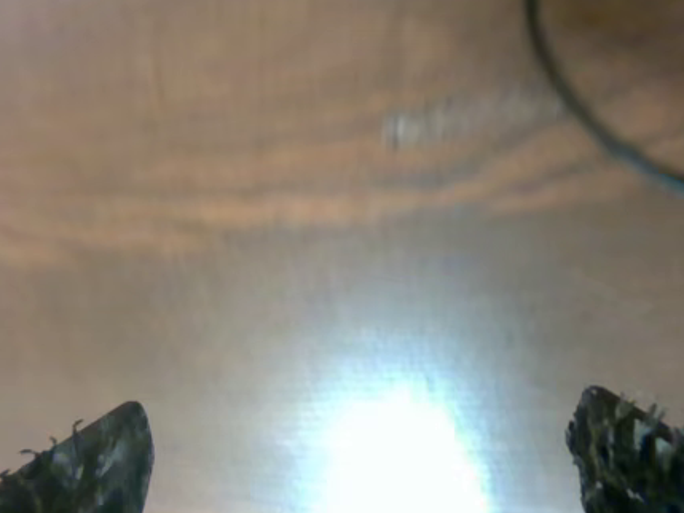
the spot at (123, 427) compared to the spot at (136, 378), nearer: The spot at (123, 427)
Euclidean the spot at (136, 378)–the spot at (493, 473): 20.8 centimeters
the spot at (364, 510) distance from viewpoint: 27.3 centimeters
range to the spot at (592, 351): 23.0 centimeters
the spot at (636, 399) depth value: 22.6 centimeters
